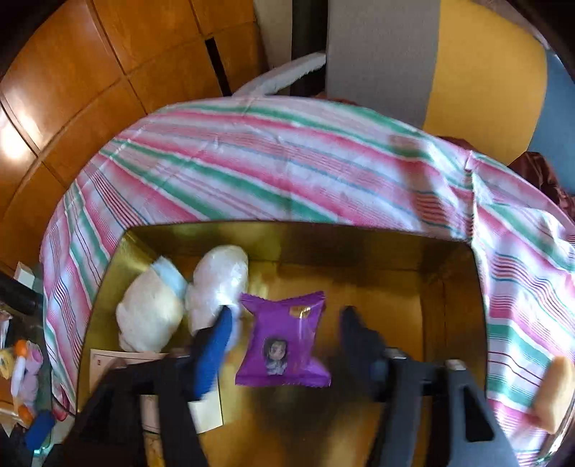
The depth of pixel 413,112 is 522 mm.
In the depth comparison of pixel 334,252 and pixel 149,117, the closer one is pixel 334,252.
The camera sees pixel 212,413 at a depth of 113 mm.
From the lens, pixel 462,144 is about 258 mm away.
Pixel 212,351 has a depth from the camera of 83 mm.
